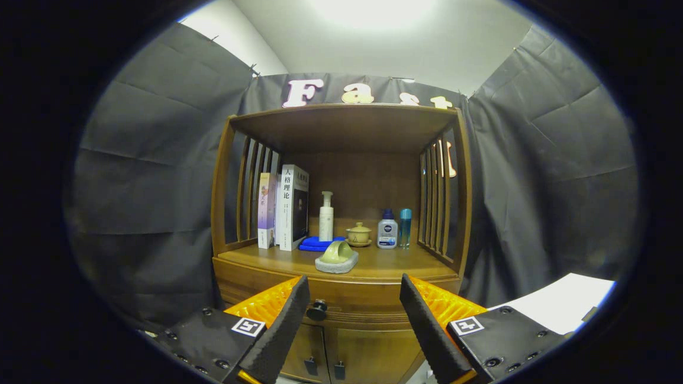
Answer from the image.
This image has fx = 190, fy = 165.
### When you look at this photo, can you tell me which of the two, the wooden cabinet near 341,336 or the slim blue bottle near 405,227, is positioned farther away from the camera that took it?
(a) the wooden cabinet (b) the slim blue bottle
(b)

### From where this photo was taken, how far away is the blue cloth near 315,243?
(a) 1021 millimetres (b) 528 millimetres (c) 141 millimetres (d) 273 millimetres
(b)

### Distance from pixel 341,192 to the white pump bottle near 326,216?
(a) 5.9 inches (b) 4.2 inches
(a)

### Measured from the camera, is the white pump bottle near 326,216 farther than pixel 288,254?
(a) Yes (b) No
(a)

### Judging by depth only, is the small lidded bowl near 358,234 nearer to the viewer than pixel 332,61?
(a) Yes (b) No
(a)

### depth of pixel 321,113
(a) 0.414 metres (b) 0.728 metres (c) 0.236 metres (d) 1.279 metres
(a)

